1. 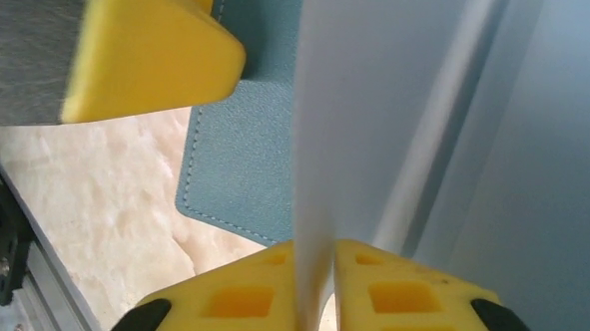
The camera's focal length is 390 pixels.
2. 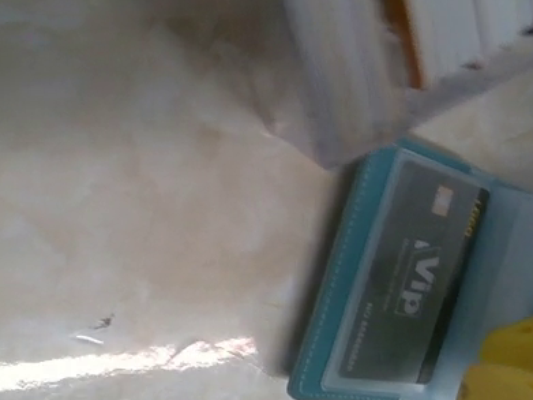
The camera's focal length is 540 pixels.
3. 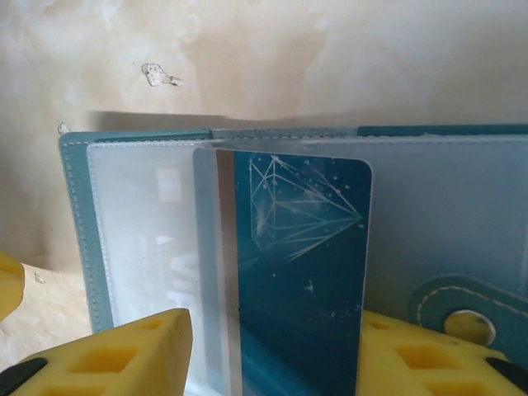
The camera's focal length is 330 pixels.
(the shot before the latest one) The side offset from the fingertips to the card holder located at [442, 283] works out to 10.2 cm right.
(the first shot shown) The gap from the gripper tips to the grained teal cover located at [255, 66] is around 5.5 cm.
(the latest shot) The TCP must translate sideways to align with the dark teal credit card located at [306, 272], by 1.0 cm right.
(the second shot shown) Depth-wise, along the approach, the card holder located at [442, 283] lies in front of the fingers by 10.9 cm.
